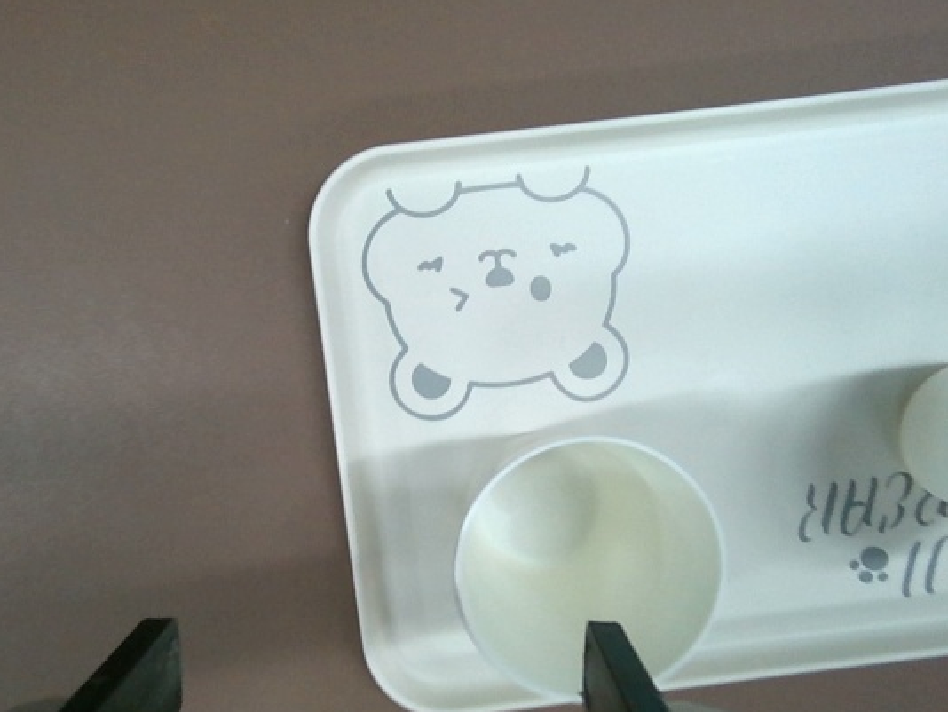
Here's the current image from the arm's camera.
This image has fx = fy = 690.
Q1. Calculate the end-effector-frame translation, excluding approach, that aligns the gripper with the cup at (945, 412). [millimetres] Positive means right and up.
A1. 202, 49

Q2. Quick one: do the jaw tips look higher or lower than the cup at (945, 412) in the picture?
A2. lower

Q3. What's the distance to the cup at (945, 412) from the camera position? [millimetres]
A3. 251

